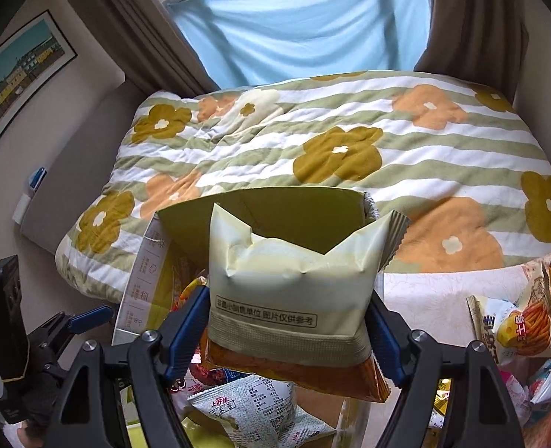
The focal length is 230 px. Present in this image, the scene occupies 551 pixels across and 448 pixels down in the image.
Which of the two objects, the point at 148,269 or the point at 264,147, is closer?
the point at 148,269

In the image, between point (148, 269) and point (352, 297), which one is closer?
point (352, 297)

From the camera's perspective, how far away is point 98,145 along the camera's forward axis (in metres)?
0.866

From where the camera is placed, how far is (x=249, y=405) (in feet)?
0.499

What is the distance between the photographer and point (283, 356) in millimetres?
78

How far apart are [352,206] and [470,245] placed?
1.385ft

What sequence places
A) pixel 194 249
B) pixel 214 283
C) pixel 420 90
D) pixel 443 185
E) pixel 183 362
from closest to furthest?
pixel 183 362
pixel 214 283
pixel 194 249
pixel 443 185
pixel 420 90

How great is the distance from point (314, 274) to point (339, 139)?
66.7 centimetres

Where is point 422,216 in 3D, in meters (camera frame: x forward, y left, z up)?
(0.446, -0.338, 0.018)

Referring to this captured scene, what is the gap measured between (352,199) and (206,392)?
0.751ft

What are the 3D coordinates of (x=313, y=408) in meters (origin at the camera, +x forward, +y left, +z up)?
(0.187, -0.040, -0.202)

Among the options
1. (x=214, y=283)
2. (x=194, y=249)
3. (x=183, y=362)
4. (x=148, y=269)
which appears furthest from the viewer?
(x=194, y=249)

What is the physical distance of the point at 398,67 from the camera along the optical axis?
3.041ft

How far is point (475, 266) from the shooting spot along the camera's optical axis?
0.341 m

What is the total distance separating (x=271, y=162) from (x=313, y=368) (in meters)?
0.672

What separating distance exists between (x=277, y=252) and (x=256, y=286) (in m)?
0.015

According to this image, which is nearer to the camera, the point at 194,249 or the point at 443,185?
the point at 194,249

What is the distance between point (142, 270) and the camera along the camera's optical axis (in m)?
0.234

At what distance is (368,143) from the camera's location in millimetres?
600

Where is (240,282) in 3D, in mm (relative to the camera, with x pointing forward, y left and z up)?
(81, 13, -21)

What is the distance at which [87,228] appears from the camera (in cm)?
68.6

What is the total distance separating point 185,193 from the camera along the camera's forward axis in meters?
0.757

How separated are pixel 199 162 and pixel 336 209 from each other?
75.9 centimetres
